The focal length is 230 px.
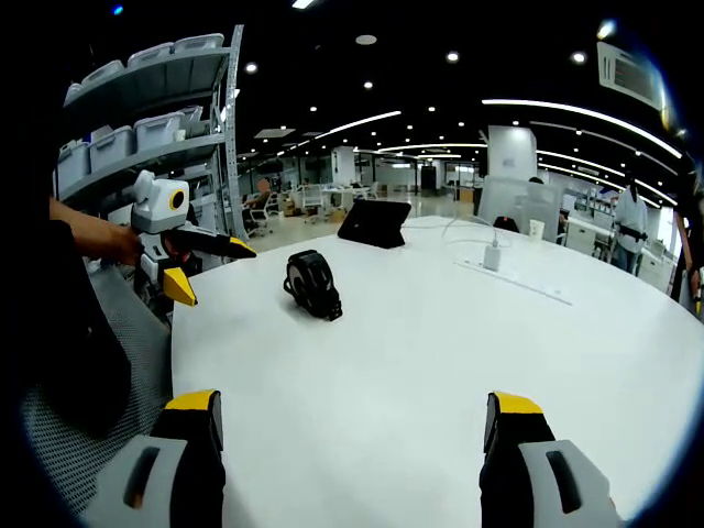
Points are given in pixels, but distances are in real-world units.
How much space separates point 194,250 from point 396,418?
0.321 m

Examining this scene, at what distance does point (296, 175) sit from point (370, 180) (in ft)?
5.910

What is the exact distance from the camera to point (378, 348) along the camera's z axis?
0.264 meters

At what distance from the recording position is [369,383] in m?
0.215

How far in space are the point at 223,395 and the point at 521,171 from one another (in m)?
5.595

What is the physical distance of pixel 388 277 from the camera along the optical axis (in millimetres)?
448

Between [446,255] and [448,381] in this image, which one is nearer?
[448,381]

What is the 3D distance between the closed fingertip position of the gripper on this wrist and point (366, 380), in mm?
102

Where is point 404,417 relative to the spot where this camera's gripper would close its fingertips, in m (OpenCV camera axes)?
(0.039, 0.058, 0.049)

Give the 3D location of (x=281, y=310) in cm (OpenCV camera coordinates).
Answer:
(-11.7, 4.9, 35.5)

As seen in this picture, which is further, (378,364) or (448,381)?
(378,364)

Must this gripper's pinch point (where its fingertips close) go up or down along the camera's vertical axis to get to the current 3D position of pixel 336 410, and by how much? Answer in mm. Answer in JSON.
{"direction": "down", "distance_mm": 56}

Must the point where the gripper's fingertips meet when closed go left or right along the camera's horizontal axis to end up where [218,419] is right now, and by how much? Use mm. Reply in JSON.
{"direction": "left", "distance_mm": 69}

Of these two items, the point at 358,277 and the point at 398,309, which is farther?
the point at 358,277

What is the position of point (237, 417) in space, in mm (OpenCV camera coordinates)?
(-111, 131, 172)

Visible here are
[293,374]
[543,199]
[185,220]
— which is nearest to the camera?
[293,374]

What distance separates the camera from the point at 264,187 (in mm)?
4119

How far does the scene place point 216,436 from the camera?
69 mm

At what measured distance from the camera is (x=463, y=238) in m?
0.716

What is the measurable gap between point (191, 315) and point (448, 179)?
5.772m

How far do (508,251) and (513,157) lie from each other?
4996mm

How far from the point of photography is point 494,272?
448mm

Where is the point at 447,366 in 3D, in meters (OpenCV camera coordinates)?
(0.100, 0.094, 0.225)

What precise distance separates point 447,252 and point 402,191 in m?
4.892

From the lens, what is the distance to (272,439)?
6.09 inches

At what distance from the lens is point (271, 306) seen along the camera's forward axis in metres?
0.368

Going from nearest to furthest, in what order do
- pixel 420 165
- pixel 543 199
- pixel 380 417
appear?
pixel 380 417, pixel 543 199, pixel 420 165
